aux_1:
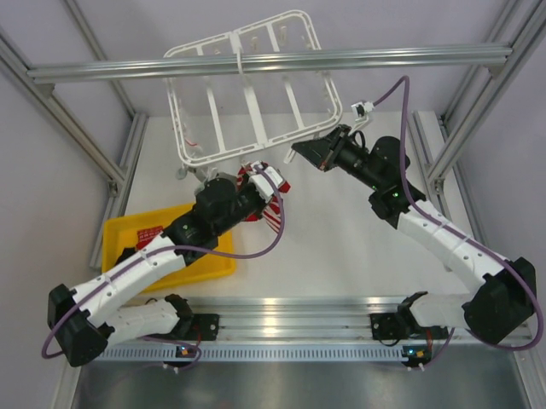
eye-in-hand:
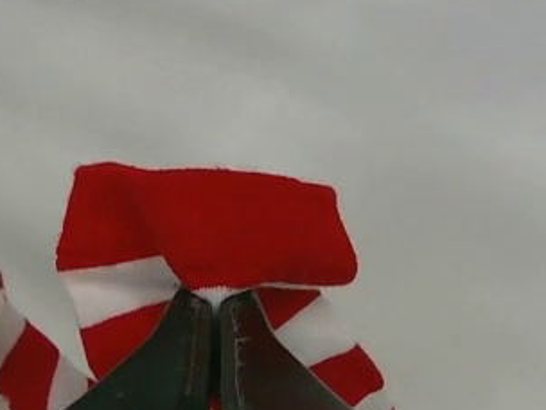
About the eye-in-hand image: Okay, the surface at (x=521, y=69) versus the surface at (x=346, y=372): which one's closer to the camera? surface at (x=346, y=372)
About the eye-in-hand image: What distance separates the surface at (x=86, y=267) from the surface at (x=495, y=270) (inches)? 12.4
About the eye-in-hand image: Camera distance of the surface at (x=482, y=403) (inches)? 15.0
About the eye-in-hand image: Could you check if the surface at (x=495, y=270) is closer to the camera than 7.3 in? No
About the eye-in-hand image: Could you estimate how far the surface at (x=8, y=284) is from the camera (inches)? 18.9
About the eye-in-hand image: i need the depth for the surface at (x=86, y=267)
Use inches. 5.7
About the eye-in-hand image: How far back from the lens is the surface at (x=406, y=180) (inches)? 17.7
